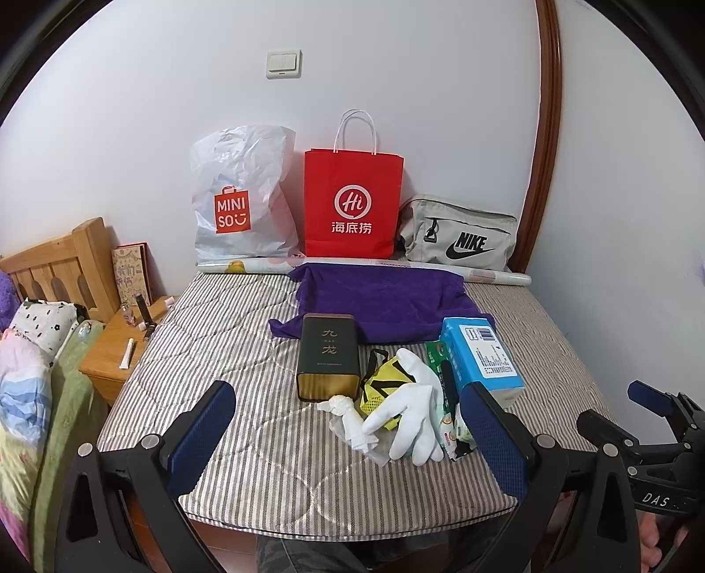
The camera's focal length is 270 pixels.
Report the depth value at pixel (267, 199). Somewhere near 52.7cm.
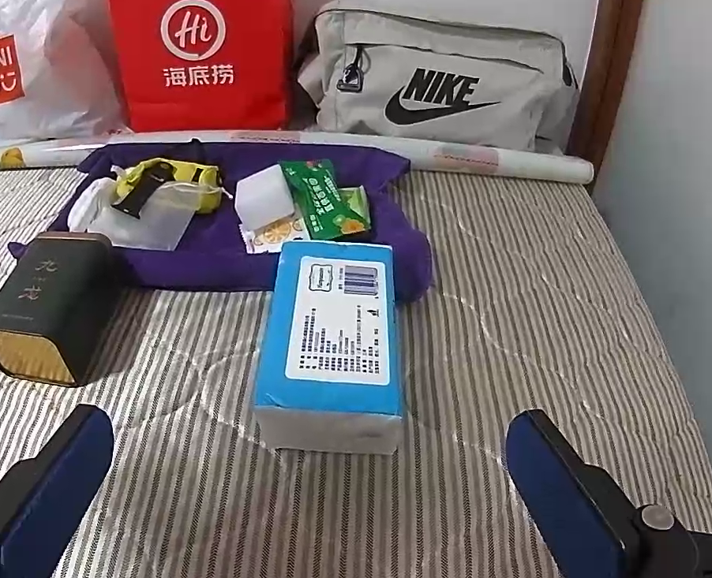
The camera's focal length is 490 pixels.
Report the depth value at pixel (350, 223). Somewhere near 43.7cm.
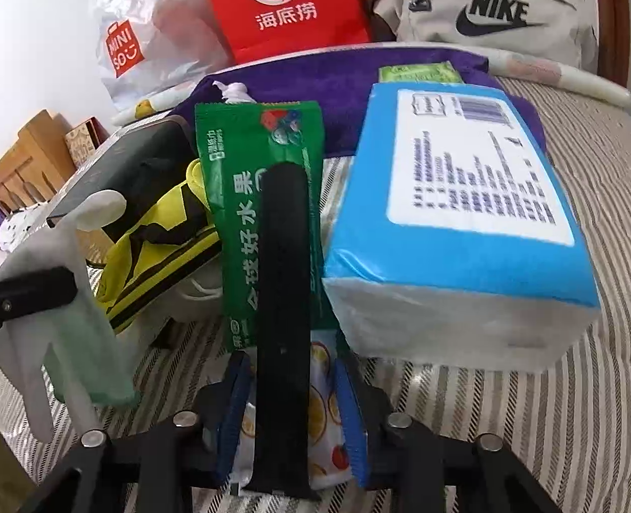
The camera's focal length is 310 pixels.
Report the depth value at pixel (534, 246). Somewhere near 7.5cm.
